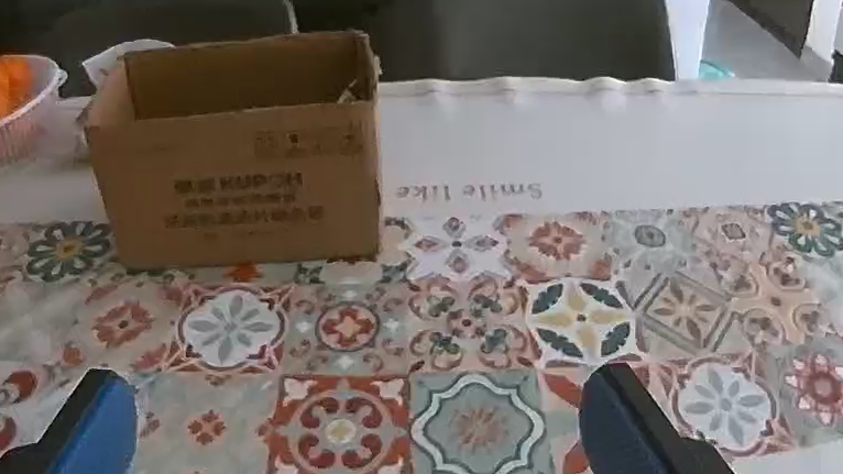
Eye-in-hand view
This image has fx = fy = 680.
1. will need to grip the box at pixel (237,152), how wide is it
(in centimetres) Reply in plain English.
Roughly 22.8 centimetres.
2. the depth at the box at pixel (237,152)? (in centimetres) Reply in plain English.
It's about 52.0 centimetres away.
